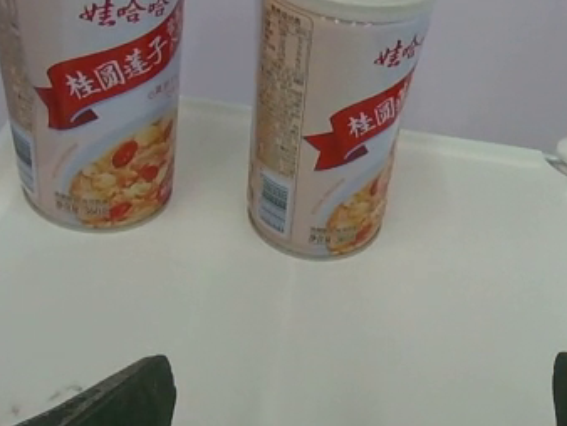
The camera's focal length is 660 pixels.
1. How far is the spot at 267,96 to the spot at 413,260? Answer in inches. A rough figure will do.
around 4 in
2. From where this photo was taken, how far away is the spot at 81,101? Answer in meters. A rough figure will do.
around 0.25 m
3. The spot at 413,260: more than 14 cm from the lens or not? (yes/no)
yes
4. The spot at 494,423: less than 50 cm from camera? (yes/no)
yes
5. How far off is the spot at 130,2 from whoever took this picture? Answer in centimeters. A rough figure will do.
around 23 cm
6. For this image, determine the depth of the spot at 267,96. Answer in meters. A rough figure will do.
around 0.25 m
